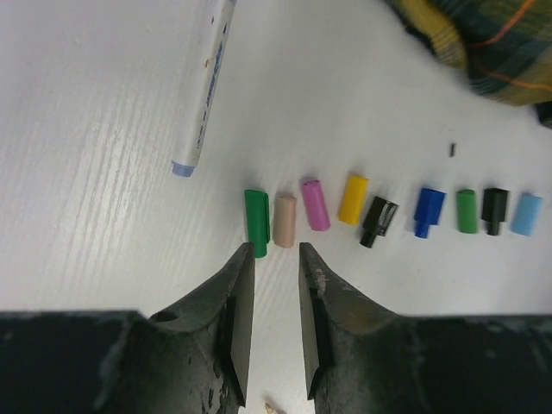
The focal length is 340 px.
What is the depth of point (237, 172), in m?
0.20
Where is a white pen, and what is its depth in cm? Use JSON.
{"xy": [211, 26], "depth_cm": 16.8}
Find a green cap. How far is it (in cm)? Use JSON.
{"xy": [255, 198], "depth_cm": 19.4}
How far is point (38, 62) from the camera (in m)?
0.16
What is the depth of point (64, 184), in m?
0.18
